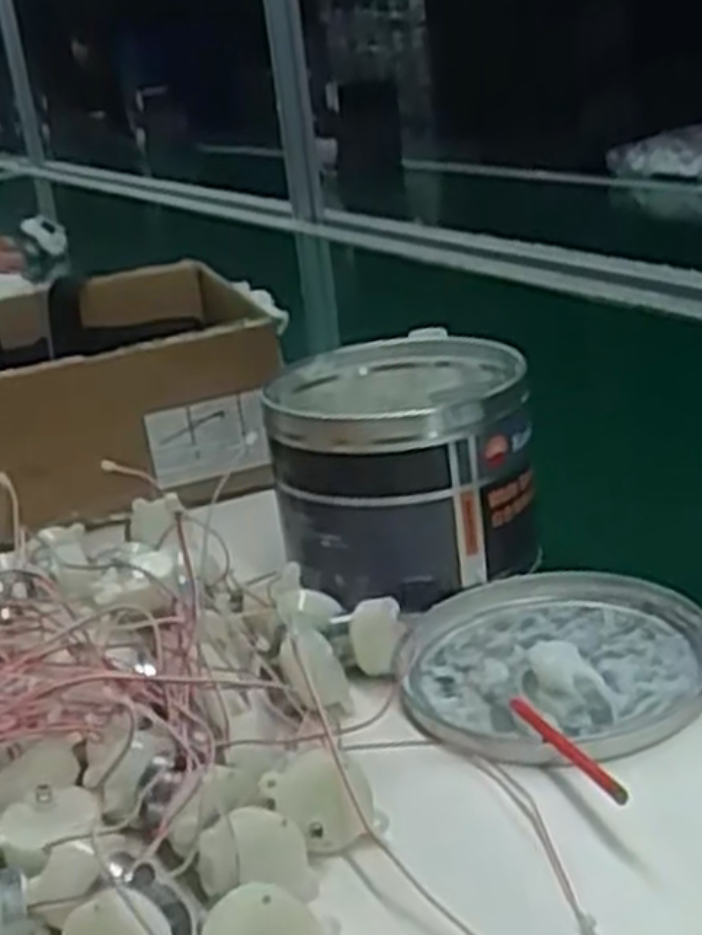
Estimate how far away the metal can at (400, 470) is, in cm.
56.8
